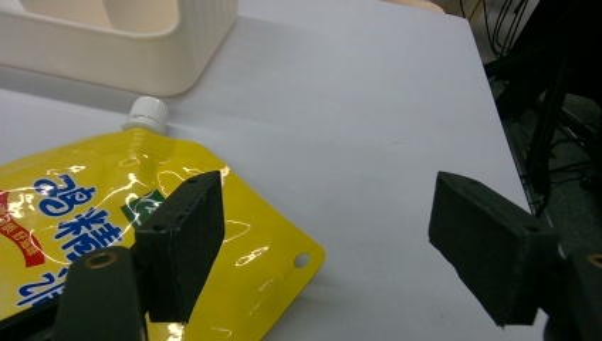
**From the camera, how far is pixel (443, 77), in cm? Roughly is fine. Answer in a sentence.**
Pixel (443, 77) lies at roughly 25 cm from the camera.

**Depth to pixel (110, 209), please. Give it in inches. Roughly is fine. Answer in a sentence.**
In this image, the depth of pixel (110, 209) is roughly 6 in.

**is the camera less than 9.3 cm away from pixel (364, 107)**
no

